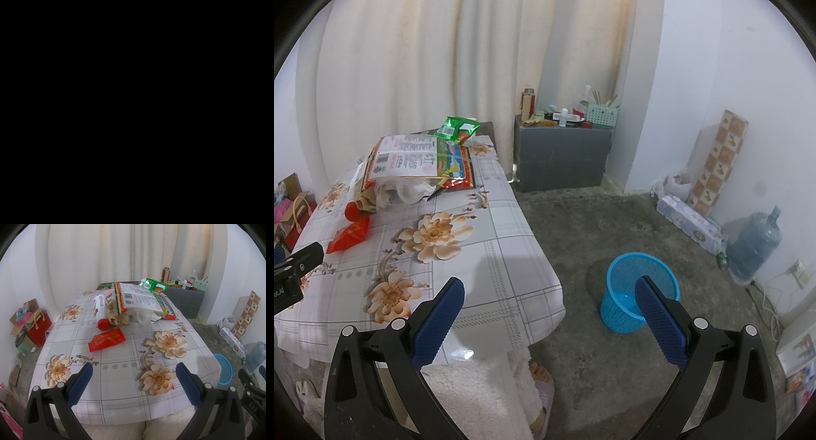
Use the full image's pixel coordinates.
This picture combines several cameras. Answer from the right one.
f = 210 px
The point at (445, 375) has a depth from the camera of 16 cm.
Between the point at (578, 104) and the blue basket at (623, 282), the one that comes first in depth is the blue basket at (623, 282).
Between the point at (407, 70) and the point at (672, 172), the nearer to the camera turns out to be the point at (407, 70).
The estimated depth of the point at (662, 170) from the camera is 133 cm.
